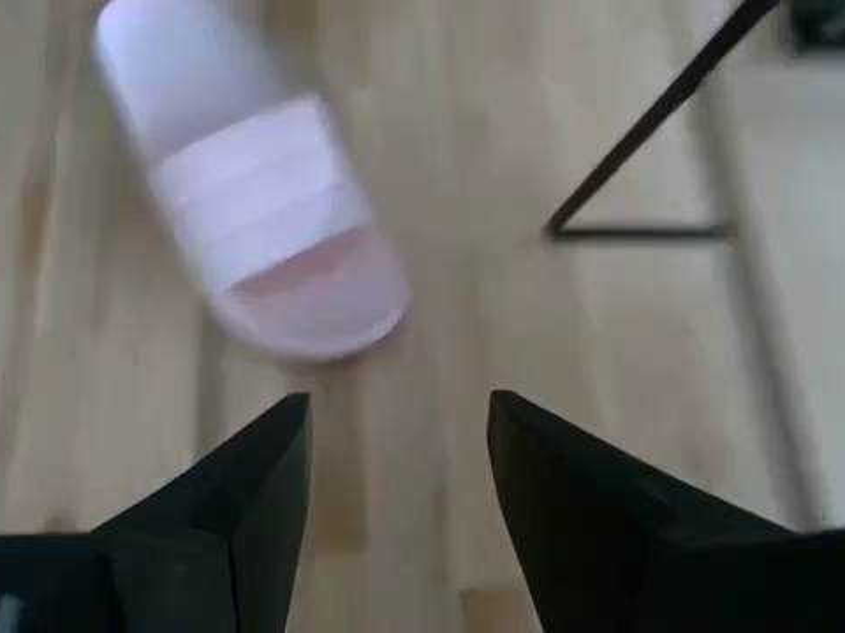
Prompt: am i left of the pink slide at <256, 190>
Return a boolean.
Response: false

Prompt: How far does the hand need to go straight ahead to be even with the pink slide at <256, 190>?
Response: 18.6 cm in the pointing direction.

